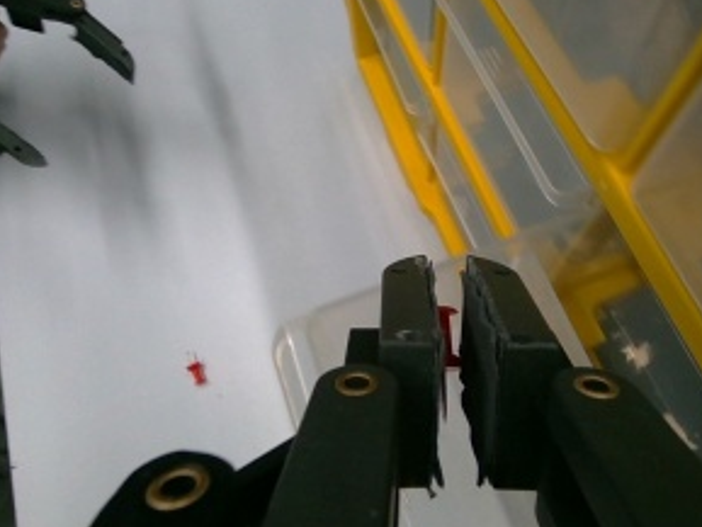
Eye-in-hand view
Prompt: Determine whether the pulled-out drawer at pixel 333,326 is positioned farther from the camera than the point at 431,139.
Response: no

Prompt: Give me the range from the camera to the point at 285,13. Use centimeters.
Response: about 47.2 centimeters

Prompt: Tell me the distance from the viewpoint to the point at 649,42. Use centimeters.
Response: about 11.4 centimeters

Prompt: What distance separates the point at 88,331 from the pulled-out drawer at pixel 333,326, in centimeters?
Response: about 28.1 centimeters

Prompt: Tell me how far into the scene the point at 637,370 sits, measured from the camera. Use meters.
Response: about 0.214 meters

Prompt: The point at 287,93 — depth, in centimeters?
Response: about 43.6 centimeters

